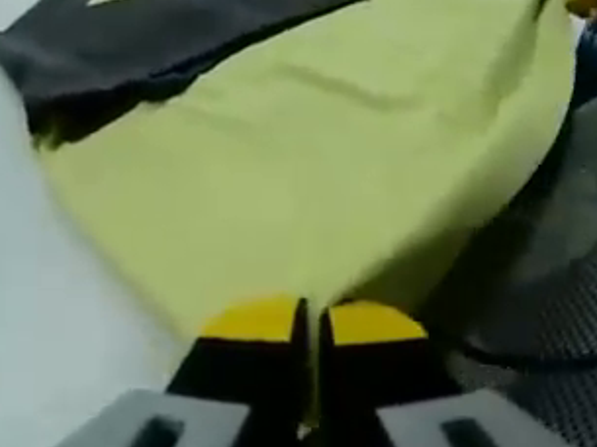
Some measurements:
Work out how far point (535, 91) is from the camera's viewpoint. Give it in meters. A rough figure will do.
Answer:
Close to 0.20m.
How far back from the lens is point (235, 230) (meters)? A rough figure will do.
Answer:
Approximately 0.17m.
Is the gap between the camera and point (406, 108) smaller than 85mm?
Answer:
nope
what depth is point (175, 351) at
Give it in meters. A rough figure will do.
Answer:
The camera is 0.17m from point (175, 351).
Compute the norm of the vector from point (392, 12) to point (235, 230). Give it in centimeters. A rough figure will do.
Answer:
They're about 21cm apart.
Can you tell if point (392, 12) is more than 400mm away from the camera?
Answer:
nope
